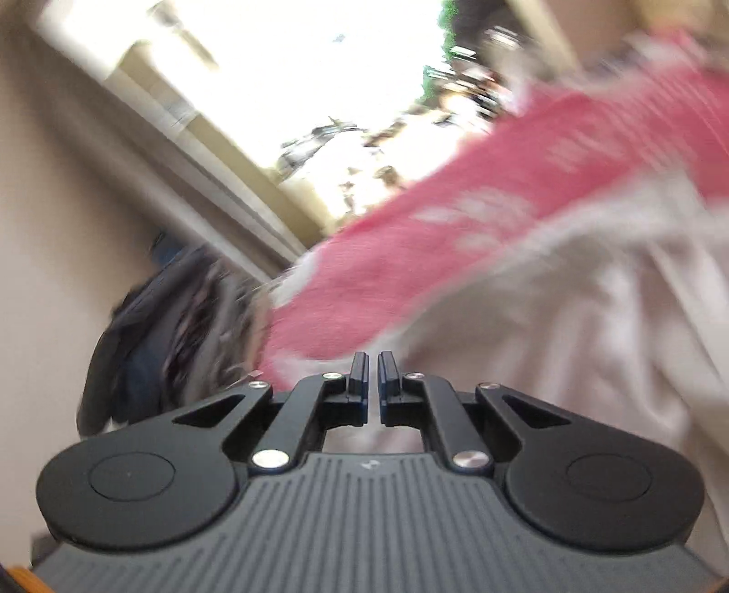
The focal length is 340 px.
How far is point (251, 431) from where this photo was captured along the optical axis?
73mm

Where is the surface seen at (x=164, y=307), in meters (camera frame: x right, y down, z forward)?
(-0.240, 0.018, 0.339)

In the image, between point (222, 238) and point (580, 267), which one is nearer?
point (580, 267)

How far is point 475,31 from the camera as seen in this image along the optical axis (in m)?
1.254

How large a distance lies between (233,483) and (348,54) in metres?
3.159

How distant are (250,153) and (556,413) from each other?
1.979 m

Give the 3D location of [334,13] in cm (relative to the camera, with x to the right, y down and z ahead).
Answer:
(-32.1, -236.1, 215.9)

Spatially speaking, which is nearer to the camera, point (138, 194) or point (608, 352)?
point (608, 352)

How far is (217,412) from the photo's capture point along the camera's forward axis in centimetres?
7.4

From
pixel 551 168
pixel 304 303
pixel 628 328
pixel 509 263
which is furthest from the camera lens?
pixel 304 303

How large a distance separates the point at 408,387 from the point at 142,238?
166.4 cm

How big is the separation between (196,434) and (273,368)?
0.295 m

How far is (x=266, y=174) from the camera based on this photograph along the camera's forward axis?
1.756 metres

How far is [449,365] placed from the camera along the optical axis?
0.185 meters

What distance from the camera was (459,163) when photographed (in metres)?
0.365

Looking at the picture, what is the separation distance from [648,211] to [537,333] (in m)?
0.106

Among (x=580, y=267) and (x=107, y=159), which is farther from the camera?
(x=107, y=159)

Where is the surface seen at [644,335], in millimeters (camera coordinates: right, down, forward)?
(108, 17, 101)

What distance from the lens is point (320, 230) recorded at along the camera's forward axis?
202.4cm

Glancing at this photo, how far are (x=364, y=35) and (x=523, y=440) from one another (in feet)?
10.301

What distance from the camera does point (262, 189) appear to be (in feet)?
5.820

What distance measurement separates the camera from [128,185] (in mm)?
1153

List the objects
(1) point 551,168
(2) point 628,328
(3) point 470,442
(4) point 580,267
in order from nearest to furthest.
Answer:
(3) point 470,442, (2) point 628,328, (4) point 580,267, (1) point 551,168
